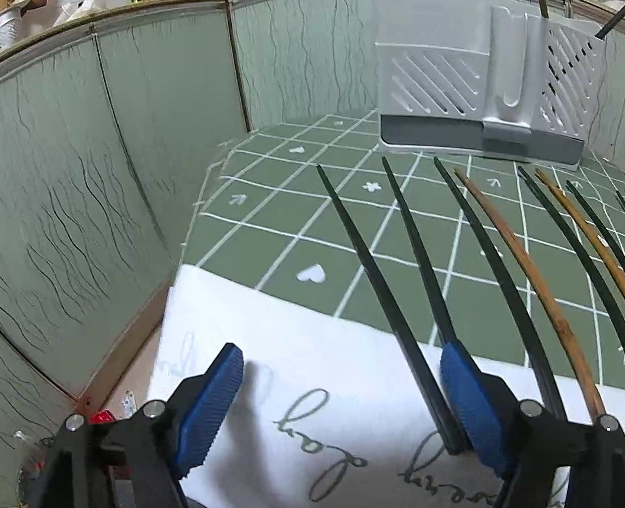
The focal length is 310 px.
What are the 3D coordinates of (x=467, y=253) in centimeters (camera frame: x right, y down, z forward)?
(9.3, -0.1, 16.7)

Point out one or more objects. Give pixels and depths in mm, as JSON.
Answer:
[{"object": "white utensil rack", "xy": [479, 79], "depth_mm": 214}]

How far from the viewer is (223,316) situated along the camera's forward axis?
0.516 feet

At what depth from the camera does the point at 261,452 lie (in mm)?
99

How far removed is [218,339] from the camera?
0.481ft

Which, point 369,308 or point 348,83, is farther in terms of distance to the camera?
point 348,83

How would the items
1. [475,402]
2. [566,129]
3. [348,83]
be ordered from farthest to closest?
[348,83] > [566,129] > [475,402]

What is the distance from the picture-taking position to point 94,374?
54.2 cm

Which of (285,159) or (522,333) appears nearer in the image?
(522,333)

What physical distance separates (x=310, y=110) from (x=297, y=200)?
690mm

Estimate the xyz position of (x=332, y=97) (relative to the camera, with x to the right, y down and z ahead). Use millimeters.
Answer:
(46, -433, 763)

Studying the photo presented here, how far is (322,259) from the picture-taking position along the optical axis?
0.594 ft

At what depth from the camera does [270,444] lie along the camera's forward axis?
101 mm

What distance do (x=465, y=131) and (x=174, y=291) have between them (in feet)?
0.939

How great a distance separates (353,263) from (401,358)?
0.067 m

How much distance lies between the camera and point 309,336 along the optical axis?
141mm

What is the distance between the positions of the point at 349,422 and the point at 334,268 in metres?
0.089

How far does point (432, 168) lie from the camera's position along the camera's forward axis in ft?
0.820
